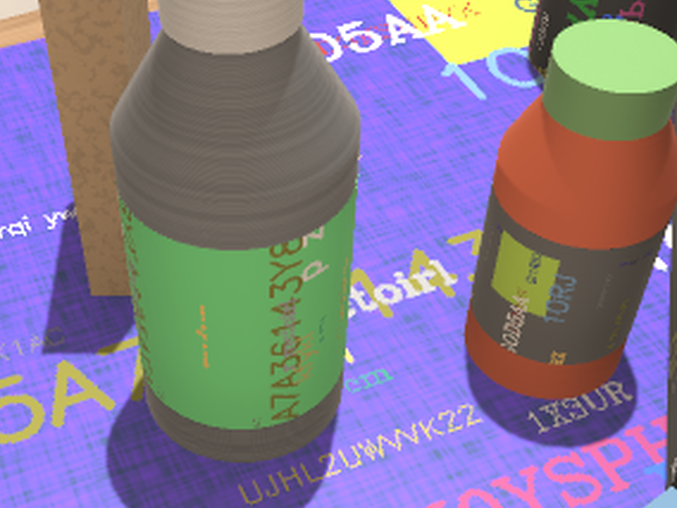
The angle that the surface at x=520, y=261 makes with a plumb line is 0 deg.
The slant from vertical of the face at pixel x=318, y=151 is 31 deg.
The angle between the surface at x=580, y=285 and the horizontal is 90 deg.
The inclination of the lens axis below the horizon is 43 deg.
